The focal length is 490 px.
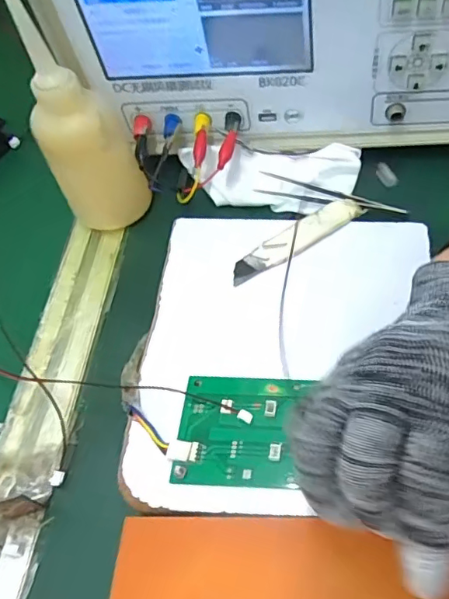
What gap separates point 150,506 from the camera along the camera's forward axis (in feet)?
0.923

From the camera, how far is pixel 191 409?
1.003 ft

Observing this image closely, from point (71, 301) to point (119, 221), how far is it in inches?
2.90

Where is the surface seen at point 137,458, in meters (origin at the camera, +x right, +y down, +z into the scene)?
(-0.047, 0.093, 0.296)

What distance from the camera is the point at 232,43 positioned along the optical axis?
1.661ft

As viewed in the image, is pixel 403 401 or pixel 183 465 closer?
pixel 403 401

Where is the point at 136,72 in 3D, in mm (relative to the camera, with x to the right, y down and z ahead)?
(-61, -171, 396)

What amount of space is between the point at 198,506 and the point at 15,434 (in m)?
0.133

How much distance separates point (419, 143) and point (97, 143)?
0.836ft

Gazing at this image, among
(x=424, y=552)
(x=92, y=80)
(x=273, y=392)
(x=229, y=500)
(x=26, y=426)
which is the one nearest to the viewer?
(x=424, y=552)

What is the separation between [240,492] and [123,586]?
73mm

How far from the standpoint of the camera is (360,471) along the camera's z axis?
0.172m

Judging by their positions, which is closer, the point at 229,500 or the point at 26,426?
the point at 229,500

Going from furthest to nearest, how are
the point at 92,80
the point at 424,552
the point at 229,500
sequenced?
the point at 92,80 > the point at 229,500 > the point at 424,552

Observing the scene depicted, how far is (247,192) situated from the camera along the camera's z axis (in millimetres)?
409

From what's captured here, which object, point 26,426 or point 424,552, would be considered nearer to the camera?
point 424,552

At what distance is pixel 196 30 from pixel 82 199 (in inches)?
5.86

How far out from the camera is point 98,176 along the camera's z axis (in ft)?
1.287

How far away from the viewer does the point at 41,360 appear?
371 mm

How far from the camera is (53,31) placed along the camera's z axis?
0.375 metres

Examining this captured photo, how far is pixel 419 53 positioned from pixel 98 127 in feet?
0.781

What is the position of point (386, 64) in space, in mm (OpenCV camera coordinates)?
(124, -176, 359)

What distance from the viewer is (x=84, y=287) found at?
1.312ft
